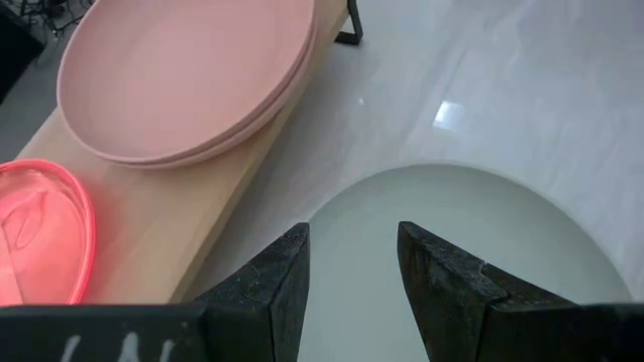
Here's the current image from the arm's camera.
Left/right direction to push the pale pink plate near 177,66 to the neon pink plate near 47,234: left.
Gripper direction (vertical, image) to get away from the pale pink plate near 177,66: down.
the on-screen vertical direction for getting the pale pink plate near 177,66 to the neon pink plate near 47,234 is down
